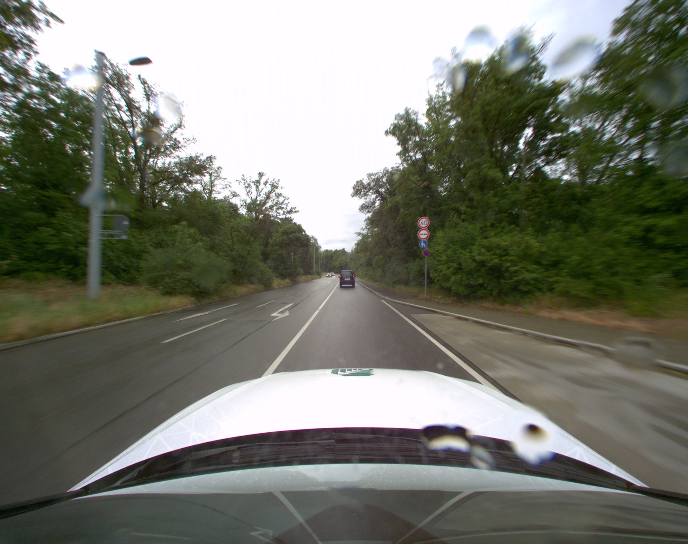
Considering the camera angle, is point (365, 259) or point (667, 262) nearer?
point (667, 262)

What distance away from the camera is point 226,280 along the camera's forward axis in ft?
49.8

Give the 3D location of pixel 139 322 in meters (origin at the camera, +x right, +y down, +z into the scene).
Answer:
(-7.17, 1.74, 8.82)

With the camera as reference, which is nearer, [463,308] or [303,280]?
[463,308]

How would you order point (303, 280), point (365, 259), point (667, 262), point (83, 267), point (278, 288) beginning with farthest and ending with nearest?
point (365, 259), point (303, 280), point (278, 288), point (83, 267), point (667, 262)

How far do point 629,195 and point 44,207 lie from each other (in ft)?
96.0

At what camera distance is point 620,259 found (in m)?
7.64

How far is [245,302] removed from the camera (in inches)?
531

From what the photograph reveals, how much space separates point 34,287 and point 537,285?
21927 mm

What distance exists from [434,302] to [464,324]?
428 centimetres

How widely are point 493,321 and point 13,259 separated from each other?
2023 cm

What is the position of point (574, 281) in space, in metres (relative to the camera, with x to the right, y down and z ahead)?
(7.03, 0.33, 8.03)

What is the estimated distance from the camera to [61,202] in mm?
15192

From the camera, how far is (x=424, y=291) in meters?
14.4

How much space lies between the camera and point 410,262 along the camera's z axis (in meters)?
19.4

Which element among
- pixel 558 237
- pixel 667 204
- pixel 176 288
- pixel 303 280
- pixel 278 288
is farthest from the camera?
pixel 303 280

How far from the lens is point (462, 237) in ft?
36.7

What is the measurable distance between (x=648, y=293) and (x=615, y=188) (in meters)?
4.56

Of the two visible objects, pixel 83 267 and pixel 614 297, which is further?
pixel 83 267

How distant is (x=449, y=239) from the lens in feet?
38.7

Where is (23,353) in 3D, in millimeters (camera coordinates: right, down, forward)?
(-7260, 1829, 5749)

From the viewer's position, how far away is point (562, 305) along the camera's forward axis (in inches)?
332

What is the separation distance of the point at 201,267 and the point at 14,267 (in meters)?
8.34
